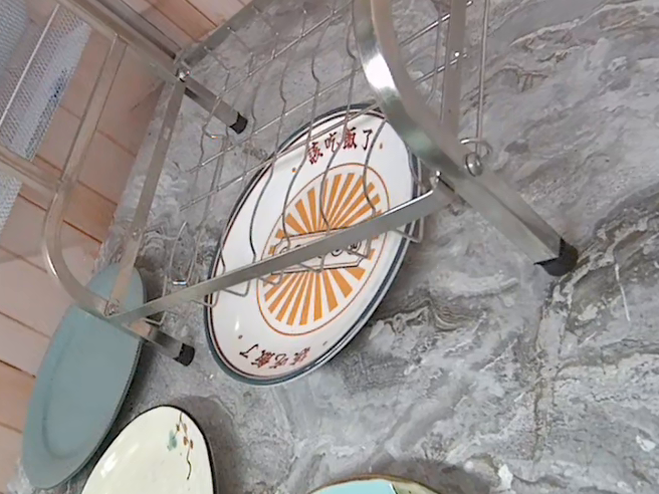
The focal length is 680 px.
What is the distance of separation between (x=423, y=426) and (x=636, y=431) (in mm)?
105

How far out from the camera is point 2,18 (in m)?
0.697

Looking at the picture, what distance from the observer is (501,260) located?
1.269 ft

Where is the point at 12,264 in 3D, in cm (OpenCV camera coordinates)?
(-42.0, 2.1, 82.5)

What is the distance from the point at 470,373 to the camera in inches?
14.48

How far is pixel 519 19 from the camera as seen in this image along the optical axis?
0.462 m

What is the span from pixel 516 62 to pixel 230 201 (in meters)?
0.289

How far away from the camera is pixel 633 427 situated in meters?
0.303

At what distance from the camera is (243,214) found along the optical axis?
590 millimetres

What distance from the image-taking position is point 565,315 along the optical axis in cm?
34.7

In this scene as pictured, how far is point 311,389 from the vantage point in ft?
1.458

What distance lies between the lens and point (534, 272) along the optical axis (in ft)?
1.214

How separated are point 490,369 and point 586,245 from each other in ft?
0.238

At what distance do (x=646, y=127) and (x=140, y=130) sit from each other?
27.27 inches

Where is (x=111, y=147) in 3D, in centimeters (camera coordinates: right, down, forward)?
(-30.2, -12.7, 87.7)

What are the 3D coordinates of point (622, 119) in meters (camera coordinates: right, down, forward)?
(0.142, -0.060, 0.375)
